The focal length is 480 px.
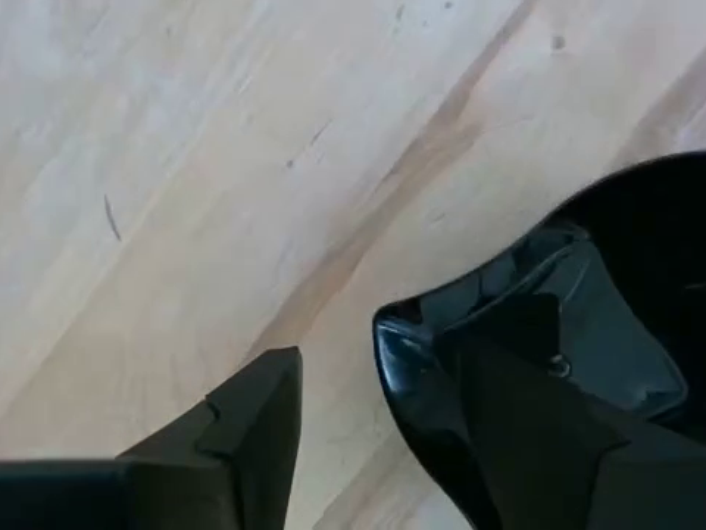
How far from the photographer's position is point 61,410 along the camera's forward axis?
144mm

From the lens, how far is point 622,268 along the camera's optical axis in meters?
0.116

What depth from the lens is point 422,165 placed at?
140 mm

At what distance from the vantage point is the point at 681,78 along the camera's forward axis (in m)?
0.138

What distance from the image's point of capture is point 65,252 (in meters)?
0.141

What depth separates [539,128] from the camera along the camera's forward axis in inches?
5.47

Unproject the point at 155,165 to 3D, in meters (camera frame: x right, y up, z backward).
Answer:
(-0.059, 0.030, -0.140)

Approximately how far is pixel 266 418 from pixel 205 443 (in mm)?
13

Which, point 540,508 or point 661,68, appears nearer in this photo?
point 540,508

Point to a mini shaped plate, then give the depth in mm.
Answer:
[621, 311], 116 mm

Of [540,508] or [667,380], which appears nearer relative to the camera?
[540,508]

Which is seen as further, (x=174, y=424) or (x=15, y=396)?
(x=15, y=396)

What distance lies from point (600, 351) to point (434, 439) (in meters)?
0.045

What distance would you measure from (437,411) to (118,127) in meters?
0.121

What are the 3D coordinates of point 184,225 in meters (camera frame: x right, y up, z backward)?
(-0.051, 0.012, -0.141)

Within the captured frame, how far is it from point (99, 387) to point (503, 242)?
0.429 ft

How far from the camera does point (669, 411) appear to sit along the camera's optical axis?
115 mm

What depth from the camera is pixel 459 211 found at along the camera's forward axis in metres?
0.140
